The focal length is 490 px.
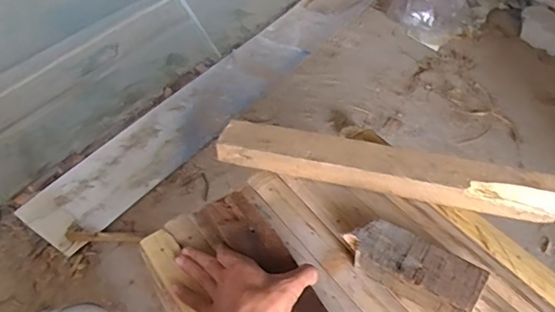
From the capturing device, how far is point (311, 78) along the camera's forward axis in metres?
1.49

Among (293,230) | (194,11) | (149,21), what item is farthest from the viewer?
(194,11)

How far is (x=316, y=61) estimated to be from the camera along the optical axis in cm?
155.5

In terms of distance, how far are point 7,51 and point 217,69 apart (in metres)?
0.59

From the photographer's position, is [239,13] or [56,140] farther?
[239,13]

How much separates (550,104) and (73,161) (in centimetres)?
131.5

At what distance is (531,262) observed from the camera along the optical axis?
0.57 metres

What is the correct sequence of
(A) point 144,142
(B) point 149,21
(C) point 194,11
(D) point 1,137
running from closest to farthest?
(D) point 1,137 → (A) point 144,142 → (B) point 149,21 → (C) point 194,11

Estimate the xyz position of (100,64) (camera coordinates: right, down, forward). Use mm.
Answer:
(-485, -250, 1333)

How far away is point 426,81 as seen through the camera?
4.859 ft

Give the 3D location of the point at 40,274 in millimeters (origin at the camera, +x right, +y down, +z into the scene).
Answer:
(-492, 246, 1010)

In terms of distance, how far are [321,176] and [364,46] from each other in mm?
1108

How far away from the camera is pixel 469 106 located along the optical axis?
137.9cm

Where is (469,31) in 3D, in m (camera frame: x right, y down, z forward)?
(0.669, -0.432, 1.696)

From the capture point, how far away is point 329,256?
582mm

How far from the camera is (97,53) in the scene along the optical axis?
1.33m

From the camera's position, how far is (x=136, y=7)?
1408 millimetres

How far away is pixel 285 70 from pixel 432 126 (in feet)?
1.55

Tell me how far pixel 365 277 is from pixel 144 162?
818mm

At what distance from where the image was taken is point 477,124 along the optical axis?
1.33m

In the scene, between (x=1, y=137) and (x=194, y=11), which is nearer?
(x=1, y=137)

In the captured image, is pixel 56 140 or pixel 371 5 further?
pixel 371 5

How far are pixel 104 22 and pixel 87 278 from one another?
0.71 m
